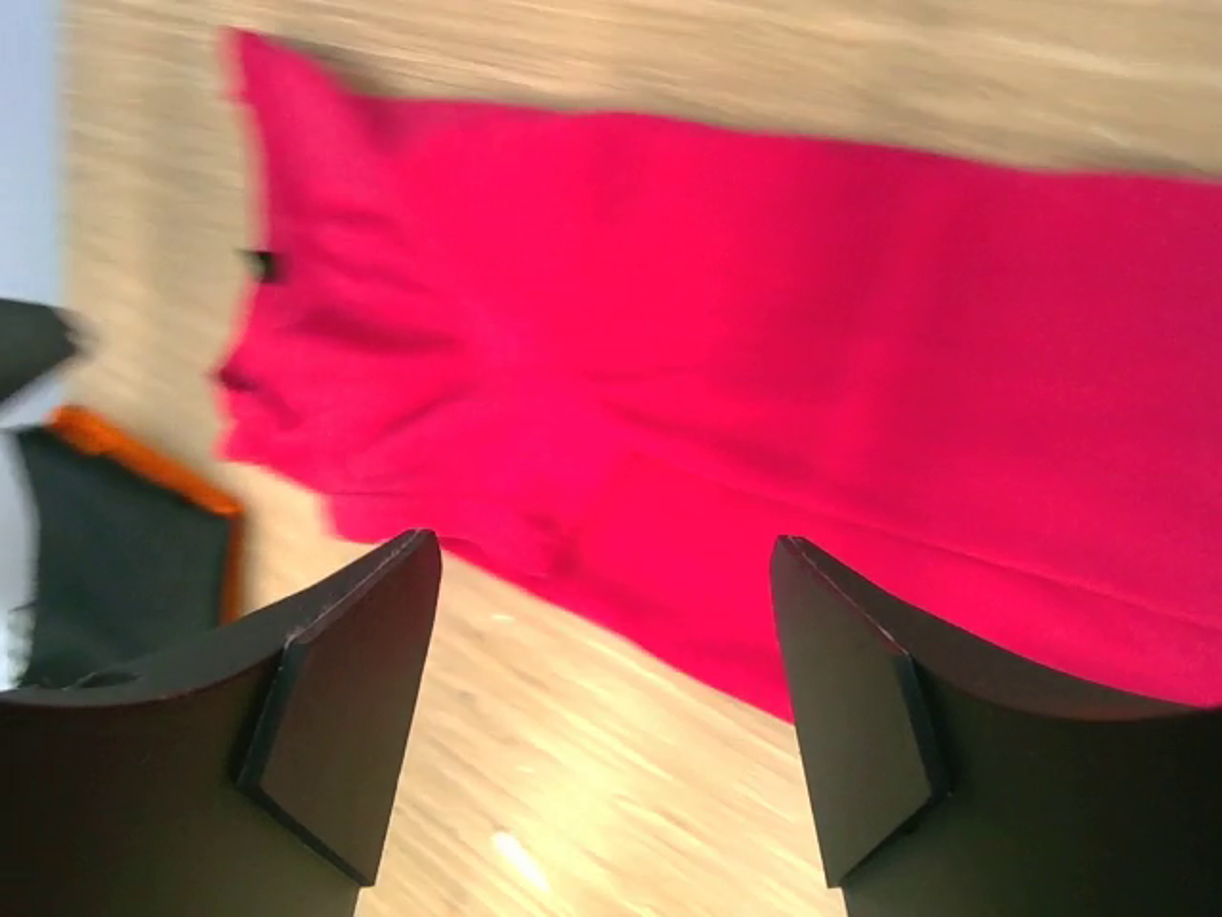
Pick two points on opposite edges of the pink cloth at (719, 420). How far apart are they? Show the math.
Physical size ≈ 19.7 cm
Opposite edges: (681, 666), (764, 134)
Size in pixels = √((764 - 681)² + (666 - 134)²) = 538 px
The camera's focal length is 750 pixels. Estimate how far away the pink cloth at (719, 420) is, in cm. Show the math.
Distance from the camera = focal length × physical size / size in pixels = 750 × 19.7 / 538 = 27.5 cm
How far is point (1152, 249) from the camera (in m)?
0.20
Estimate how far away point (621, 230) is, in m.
0.27
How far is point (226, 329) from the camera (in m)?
0.42
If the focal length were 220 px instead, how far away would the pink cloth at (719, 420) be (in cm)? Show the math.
Distance from the camera = focal length × physical size / size in pixels = 220 × 19.7 / 538 = 8.1 cm
